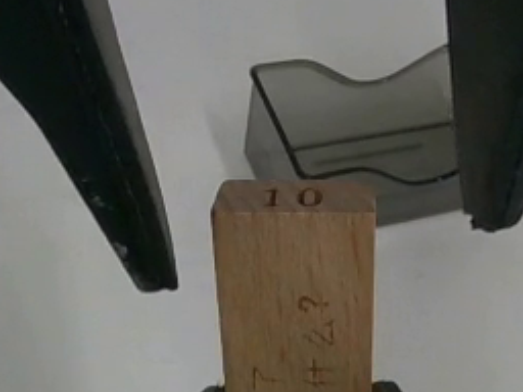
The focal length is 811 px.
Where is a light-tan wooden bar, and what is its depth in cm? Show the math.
Pixel: (295, 374)
Edge pixels: (225, 377), (370, 377)
Span in pixels = 370 - 225 = 145 px
Real span ≈ 2.5 cm
Depth = focal length · real span / span in pixels = 811 · 2.5 / 145 = 14.0 cm
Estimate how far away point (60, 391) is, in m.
0.377
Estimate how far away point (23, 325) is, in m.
0.390
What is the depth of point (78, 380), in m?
0.381
